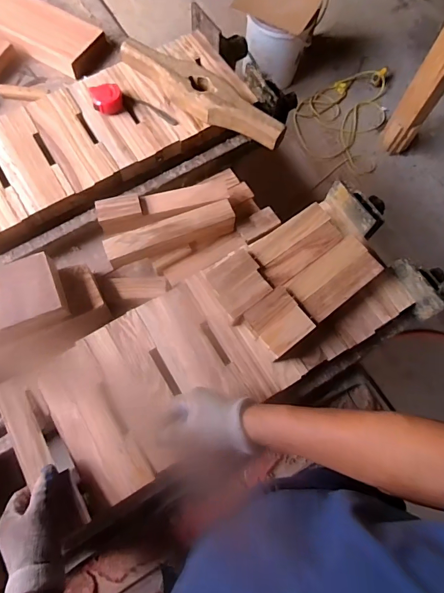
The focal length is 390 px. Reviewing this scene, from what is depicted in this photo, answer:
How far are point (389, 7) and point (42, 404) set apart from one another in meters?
2.74

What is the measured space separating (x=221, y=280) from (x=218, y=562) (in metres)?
0.39

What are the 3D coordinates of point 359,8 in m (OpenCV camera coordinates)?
(0.798, -1.681, 2.349)

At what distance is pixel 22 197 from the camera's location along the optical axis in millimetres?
737

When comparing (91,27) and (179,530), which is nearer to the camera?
(179,530)

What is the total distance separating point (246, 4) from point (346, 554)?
1989 millimetres

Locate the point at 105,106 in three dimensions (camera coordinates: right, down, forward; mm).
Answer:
(-240, -390, 788)

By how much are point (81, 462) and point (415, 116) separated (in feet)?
5.78

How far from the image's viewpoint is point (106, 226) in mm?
728

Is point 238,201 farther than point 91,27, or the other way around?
point 91,27

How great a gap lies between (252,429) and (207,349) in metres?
0.21

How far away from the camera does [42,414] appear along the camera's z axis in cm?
61.0

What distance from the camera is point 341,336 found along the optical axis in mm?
690

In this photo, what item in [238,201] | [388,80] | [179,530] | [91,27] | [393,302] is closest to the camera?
[179,530]

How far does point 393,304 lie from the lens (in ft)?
2.36

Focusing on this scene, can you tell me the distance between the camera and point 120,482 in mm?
592

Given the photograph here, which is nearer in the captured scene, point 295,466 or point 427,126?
point 295,466

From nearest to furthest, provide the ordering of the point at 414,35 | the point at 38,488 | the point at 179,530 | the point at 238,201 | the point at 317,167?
the point at 38,488 → the point at 179,530 → the point at 238,201 → the point at 317,167 → the point at 414,35

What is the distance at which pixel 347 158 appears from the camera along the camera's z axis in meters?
1.80

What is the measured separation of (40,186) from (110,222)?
170 millimetres

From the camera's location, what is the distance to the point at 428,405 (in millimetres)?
1580

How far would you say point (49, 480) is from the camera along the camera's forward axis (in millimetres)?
533

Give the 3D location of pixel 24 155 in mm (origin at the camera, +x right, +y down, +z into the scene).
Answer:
(-402, -287, 771)
